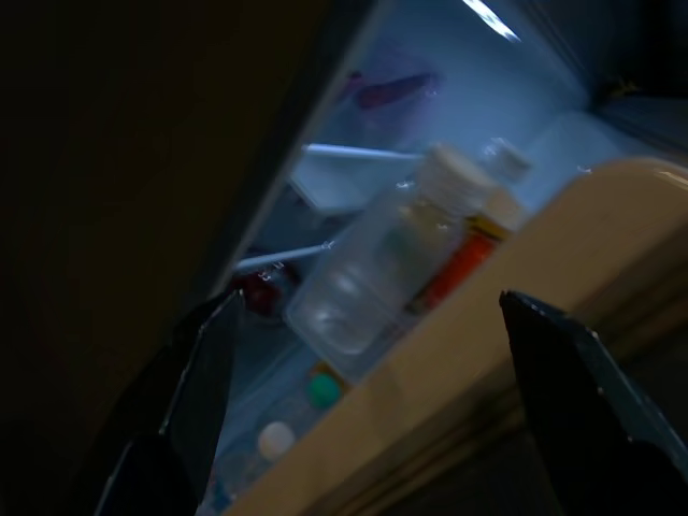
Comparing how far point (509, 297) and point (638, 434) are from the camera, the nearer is point (638, 434).
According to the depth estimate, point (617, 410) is 7 centimeters from the camera.
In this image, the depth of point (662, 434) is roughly 6 centimeters.
